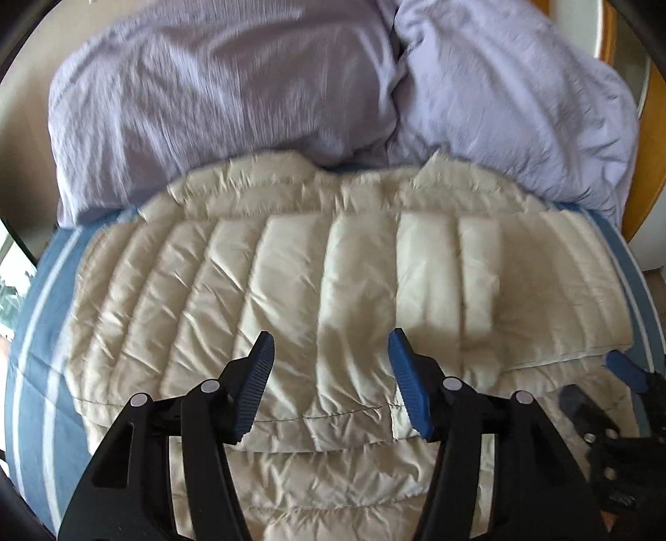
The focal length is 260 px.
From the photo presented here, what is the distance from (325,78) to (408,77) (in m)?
0.103

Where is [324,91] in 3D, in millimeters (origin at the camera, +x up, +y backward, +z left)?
(200, -235, 9)

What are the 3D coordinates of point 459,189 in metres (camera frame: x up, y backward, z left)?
(0.086, -0.236, -0.133)

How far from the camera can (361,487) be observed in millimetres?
89

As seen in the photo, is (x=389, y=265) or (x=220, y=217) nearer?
(x=389, y=265)

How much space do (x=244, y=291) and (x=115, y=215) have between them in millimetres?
294

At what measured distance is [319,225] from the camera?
0.612 feet

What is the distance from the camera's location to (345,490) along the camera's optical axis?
8.9 centimetres

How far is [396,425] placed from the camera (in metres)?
0.107

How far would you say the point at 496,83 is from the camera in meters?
0.197

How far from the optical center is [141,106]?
187mm

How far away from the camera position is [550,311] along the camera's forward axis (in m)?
0.129

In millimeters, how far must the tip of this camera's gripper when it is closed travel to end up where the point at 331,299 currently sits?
25

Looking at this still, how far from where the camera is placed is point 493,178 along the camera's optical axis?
0.822 feet

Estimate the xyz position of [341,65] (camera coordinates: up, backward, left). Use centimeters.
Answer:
(23.8, -22.7, -1.1)

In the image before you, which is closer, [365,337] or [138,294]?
[365,337]

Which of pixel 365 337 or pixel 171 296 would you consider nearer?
pixel 365 337

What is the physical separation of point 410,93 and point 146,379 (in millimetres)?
381

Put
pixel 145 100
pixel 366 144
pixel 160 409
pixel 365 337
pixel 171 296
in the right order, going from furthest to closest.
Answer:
pixel 366 144 → pixel 145 100 → pixel 171 296 → pixel 365 337 → pixel 160 409

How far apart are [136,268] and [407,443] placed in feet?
0.765

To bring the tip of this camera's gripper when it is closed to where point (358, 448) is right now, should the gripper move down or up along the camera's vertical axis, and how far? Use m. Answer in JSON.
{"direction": "down", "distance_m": 0.052}

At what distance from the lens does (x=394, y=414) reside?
11.0 cm

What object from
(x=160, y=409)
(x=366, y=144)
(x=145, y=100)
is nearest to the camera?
(x=160, y=409)

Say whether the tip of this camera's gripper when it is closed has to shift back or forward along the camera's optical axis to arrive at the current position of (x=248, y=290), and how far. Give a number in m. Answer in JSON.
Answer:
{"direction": "forward", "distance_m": 0.027}

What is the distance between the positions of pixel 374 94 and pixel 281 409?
328mm

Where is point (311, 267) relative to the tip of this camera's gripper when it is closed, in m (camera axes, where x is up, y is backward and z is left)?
(0.037, -0.033, 0.013)

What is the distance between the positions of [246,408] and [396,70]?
353 millimetres
